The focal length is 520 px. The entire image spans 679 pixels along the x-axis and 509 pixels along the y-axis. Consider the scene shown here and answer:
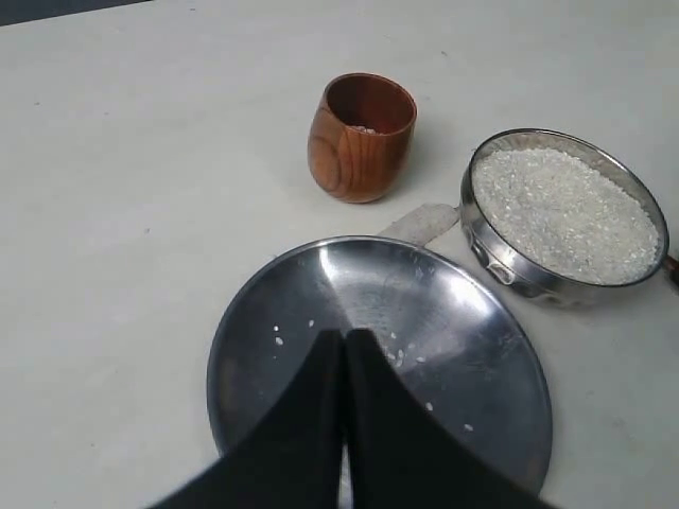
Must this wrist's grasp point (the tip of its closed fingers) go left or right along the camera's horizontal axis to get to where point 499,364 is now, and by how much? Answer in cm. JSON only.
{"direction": "right", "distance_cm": 9.9}

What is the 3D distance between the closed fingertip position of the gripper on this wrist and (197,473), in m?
0.19

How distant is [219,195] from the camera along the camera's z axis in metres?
0.38

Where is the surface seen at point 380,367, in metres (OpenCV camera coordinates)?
(0.008, 0.025, 0.096)

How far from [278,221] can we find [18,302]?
16.7 centimetres

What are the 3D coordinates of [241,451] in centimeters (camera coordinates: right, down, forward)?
(-1.3, 2.9, 7.0)

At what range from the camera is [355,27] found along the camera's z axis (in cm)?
55.6

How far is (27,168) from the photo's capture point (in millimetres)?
366

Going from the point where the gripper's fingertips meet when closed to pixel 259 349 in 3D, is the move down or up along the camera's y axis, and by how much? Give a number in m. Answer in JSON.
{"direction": "down", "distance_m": 0.039}

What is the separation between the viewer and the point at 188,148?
1.331 feet

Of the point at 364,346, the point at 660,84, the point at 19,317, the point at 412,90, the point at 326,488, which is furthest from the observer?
the point at 660,84

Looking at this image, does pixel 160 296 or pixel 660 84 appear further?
pixel 660 84

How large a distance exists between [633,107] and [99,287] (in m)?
0.54

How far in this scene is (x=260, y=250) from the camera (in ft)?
1.18

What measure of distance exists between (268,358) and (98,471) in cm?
10.2

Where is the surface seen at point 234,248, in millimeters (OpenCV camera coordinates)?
(-71, 12, 358)

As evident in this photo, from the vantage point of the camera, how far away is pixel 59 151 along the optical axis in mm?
380

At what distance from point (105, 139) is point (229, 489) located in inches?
15.14

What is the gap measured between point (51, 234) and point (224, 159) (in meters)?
0.13

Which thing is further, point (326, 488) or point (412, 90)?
point (412, 90)

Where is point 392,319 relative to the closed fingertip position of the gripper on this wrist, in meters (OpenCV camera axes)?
(0.034, 0.026, 0.223)

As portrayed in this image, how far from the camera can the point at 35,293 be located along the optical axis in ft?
1.02

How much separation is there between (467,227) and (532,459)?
147 mm

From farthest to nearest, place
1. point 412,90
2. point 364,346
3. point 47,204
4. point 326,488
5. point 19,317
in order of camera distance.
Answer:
point 412,90 → point 47,204 → point 19,317 → point 364,346 → point 326,488

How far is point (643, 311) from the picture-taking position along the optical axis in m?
0.39

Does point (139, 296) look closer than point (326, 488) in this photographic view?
No

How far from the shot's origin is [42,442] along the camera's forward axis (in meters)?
0.27
